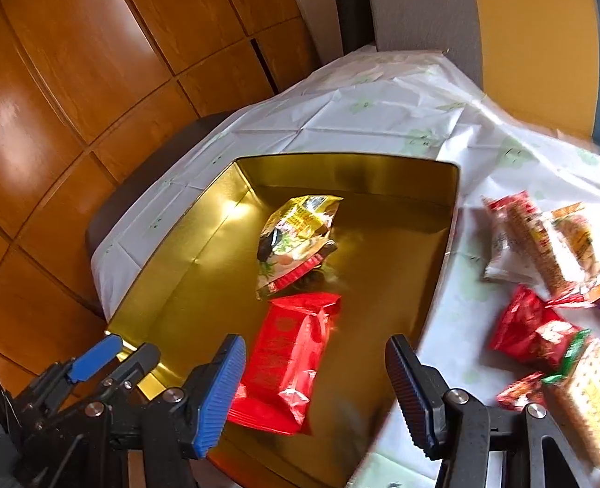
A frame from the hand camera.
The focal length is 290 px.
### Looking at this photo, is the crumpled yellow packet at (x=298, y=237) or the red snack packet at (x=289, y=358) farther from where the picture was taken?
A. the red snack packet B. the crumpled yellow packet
B. the crumpled yellow packet

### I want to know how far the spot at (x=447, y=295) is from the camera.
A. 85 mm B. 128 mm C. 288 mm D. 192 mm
D. 192 mm

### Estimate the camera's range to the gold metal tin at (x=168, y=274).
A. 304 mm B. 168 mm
A. 304 mm

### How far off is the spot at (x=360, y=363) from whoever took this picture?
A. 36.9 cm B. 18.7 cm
B. 18.7 cm

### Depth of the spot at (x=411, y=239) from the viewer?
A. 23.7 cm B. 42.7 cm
A. 23.7 cm

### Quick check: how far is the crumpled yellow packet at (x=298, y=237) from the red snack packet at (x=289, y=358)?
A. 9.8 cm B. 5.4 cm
A. 9.8 cm

